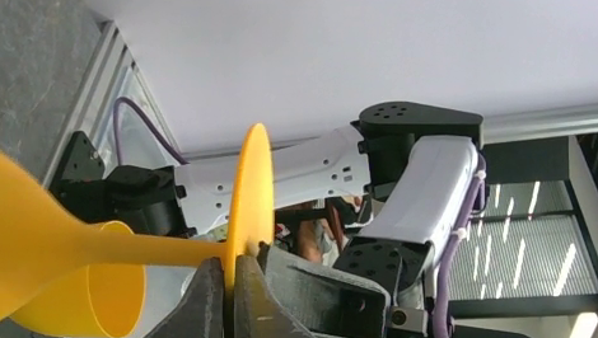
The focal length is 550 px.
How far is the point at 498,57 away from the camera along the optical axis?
817 mm

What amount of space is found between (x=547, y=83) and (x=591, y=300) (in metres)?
3.83

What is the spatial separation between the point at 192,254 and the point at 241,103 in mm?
756

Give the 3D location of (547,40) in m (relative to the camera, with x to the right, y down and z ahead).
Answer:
(0.336, -0.175, 0.795)

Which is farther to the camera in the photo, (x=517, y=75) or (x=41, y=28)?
(x=517, y=75)

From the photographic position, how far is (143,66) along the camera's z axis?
0.83m

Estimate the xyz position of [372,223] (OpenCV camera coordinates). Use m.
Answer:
(0.052, 0.040, 0.410)

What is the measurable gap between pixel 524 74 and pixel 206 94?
475 mm

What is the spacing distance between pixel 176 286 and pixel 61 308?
0.56 meters

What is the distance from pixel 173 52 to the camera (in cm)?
81.4

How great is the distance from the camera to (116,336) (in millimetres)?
375

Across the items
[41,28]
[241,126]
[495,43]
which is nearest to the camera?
[41,28]

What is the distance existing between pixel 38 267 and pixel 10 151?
0.43 meters

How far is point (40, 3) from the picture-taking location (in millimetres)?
595

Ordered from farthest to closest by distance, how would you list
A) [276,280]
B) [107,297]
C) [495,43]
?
[495,43] > [107,297] > [276,280]

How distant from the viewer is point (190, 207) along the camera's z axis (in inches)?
21.46

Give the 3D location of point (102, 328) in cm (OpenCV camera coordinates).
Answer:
(-13.1, 10.6, 35.0)

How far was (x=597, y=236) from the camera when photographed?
13.892 ft

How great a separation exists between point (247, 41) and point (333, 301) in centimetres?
63.6

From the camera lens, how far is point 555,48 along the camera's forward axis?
0.81 m

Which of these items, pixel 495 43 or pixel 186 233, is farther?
pixel 495 43

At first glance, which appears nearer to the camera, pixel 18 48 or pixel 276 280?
pixel 276 280

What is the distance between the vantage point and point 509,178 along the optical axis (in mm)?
1070
